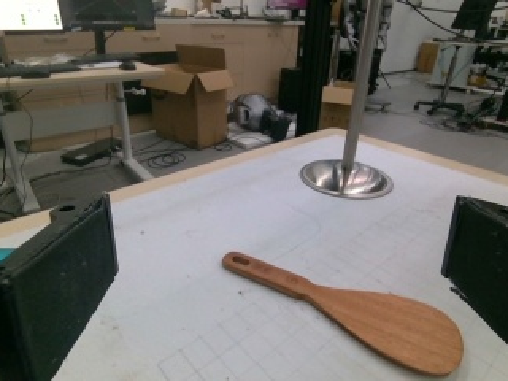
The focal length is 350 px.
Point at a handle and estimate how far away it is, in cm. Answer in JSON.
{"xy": [292, 284], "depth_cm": 33.5}
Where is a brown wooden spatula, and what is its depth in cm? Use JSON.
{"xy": [397, 324], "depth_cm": 29.5}
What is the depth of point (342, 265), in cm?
37.5
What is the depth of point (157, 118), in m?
2.70
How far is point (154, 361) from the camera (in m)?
0.27
